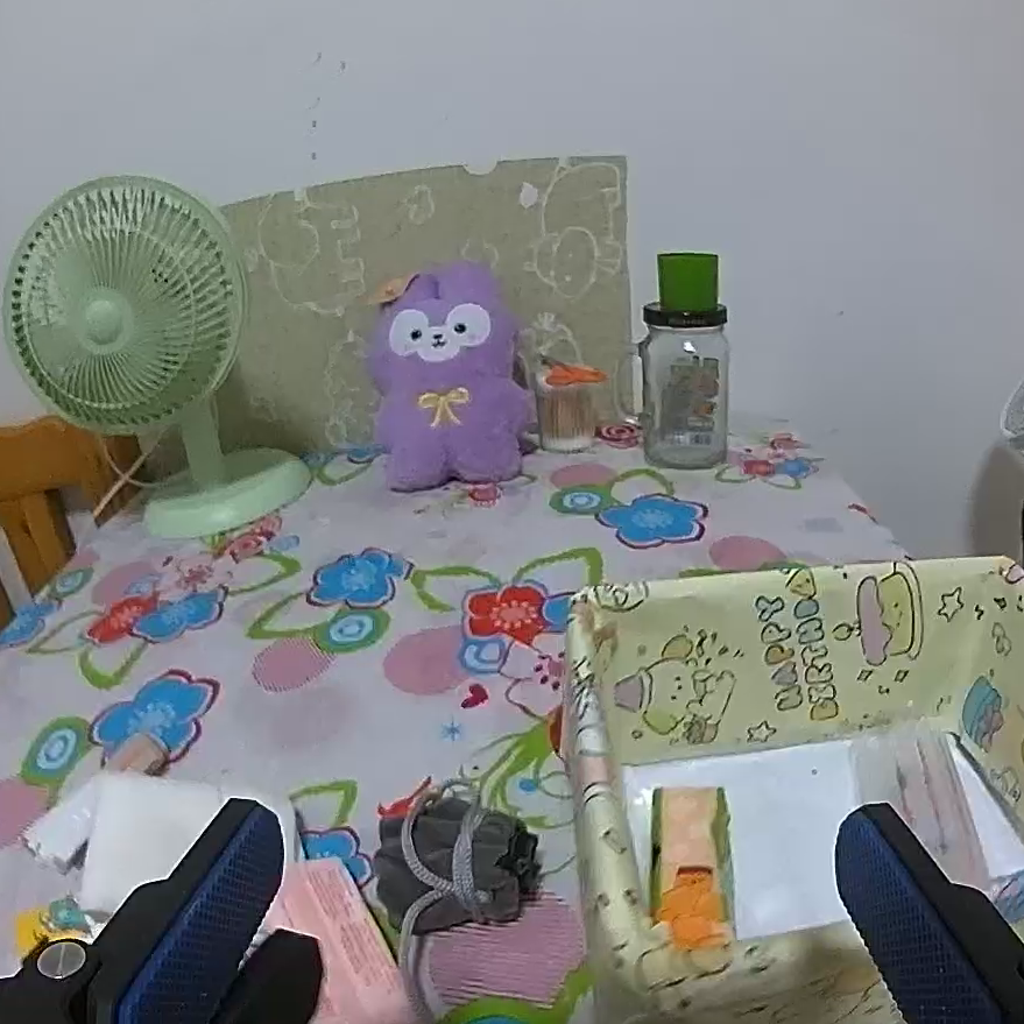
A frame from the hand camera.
Toward the yellow cartoon-print box at pixel (868,652), does the purple plush animal need to move up or down in the image?
Answer: Down
Up or down in the image: which way must the green patterned board at pixel (437,233) move to reach the yellow cartoon-print box at pixel (868,652)?
Answer: Down
Direction check: does moving the grey drawstring pouch to the yellow cartoon-print box at pixel (868,652) mean going left or right in the image?
Answer: Right
Which horizontal direction in the frame leads the green lid to the yellow cartoon-print box at pixel (868,652)?
Answer: Right
Horizontal direction for moving the desk fan to the smaller cup? (left/right)
Answer: Right
The grey drawstring pouch doesn't move. Which direction in the frame, up or down, does the green patterned board at pixel (437,233) have to travel to reach it?
Answer: Down
Does the purple plush animal measure narrower than 6 centimeters? Yes or no?
Answer: No
